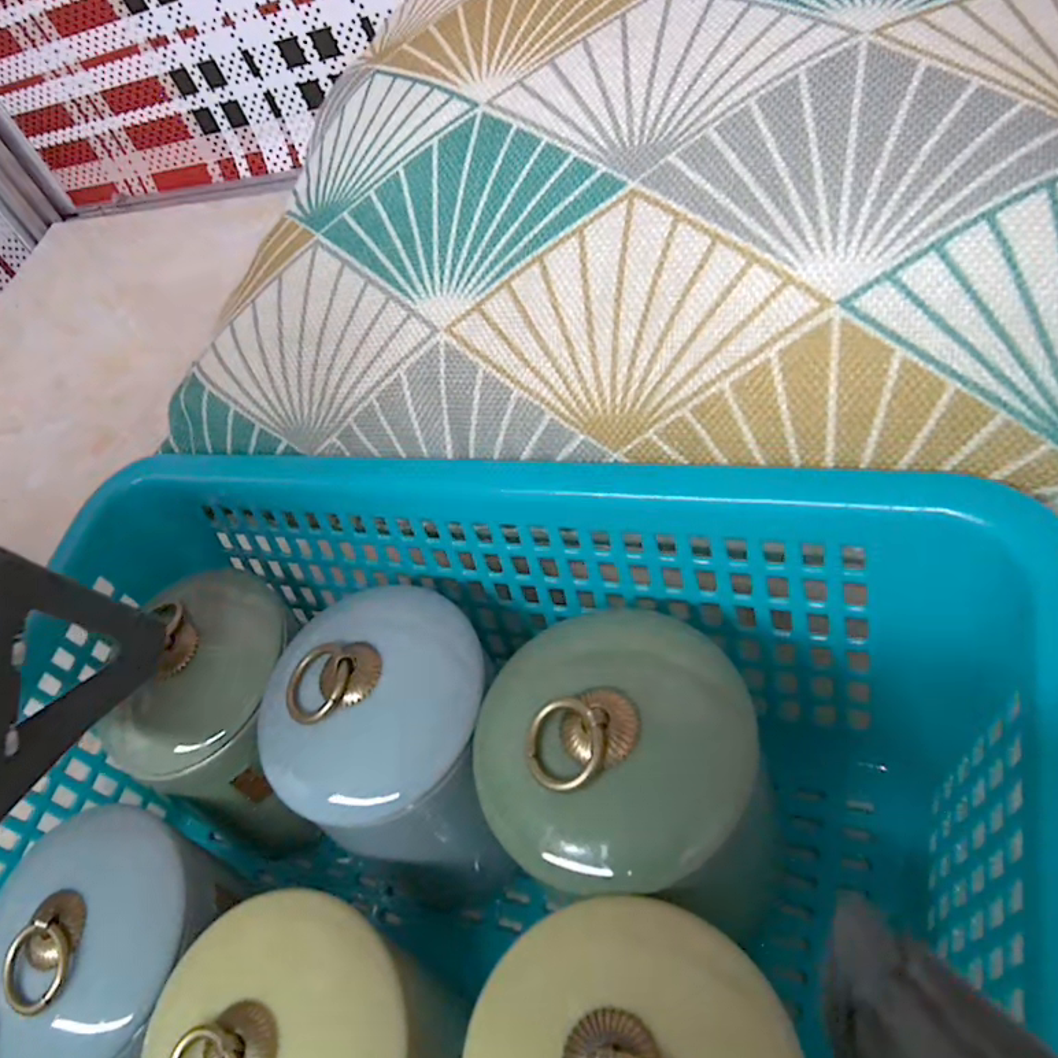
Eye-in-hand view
What gripper opening do I need for the green canister at pixel 618,727? (in metres) Digits only. -> 0.082
What's the range from the camera to the green canister at pixel 618,727? (in metres) Digits only. -> 0.253
